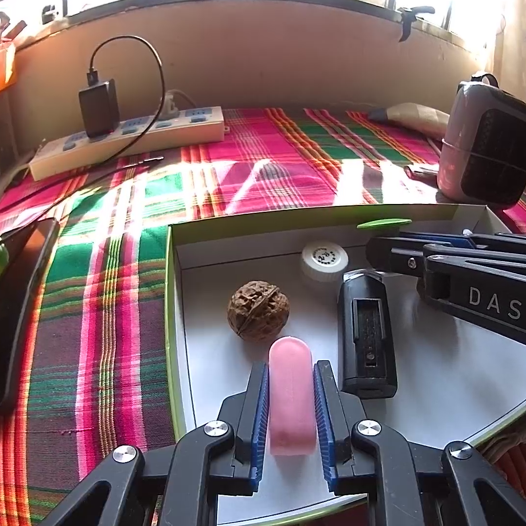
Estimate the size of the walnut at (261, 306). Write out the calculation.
Actual size ≈ 2.9 cm
Opposite edges: (237, 334), (278, 289)
Size in pixels = √((278 − 237)² + (334 − 289)²) = 61 px
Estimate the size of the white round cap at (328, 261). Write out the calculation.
Actual size ≈ 2.6 cm
Opposite edges: (301, 261), (348, 261)
Size in pixels = 348 − 301 = 47 px
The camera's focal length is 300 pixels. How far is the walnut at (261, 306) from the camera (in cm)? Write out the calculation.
Depth = focal length × actual size / size in pixels = 300 × 2.9 / 61 = 14.3 cm
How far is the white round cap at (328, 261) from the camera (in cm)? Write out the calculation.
Depth = focal length × actual size / size in pixels = 300 × 2.6 / 47 = 16.6 cm
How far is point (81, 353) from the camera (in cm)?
13.5
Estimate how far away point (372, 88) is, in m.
0.446
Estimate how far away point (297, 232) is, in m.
0.177
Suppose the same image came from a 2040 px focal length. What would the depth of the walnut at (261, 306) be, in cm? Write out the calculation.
Depth = focal length × actual size / size in pixels = 2040 × 2.9 / 61 = 97.0 cm
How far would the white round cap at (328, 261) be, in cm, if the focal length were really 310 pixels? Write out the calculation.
Depth = focal length × actual size / size in pixels = 310 × 2.6 / 47 = 17.1 cm
